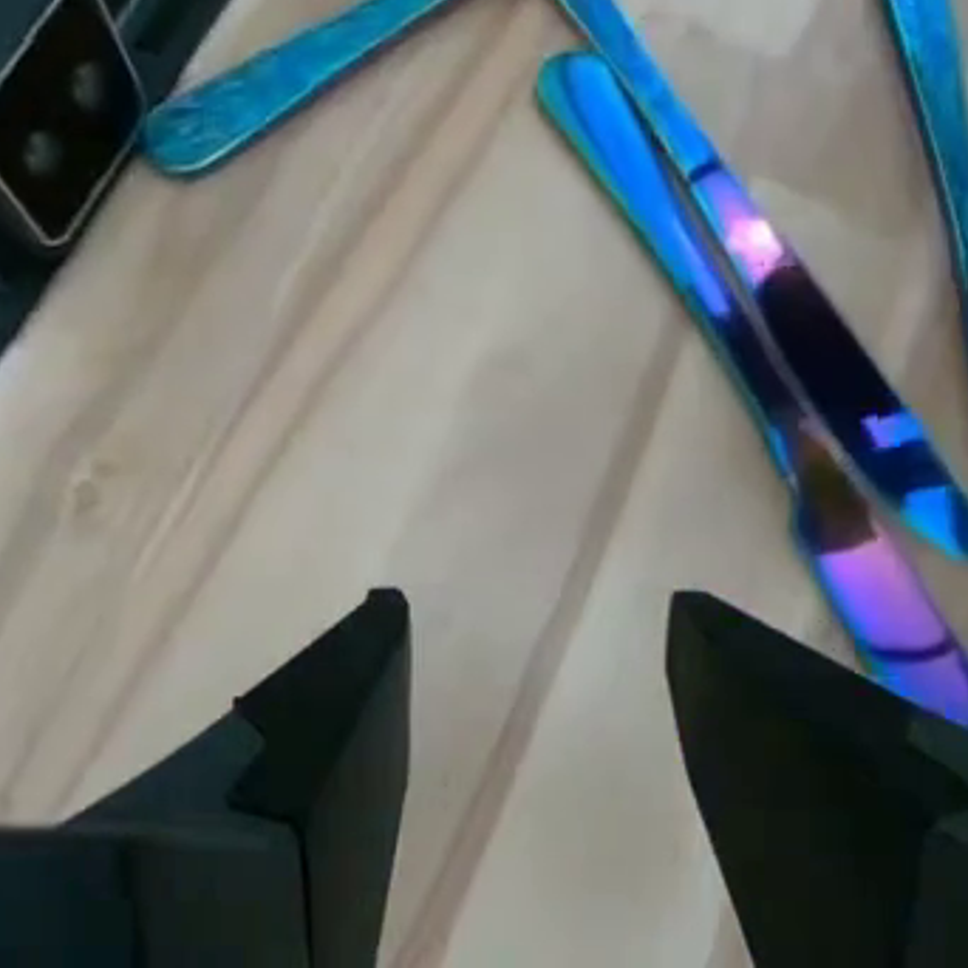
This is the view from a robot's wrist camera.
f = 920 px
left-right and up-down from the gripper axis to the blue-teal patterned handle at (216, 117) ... Left 6.7 cm, up 5.7 cm.
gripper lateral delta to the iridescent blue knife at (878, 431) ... Right 9.0 cm.
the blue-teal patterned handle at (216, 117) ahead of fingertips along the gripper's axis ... 13.9 cm.
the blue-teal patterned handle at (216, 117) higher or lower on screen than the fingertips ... Higher.
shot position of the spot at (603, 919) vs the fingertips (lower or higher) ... Lower.
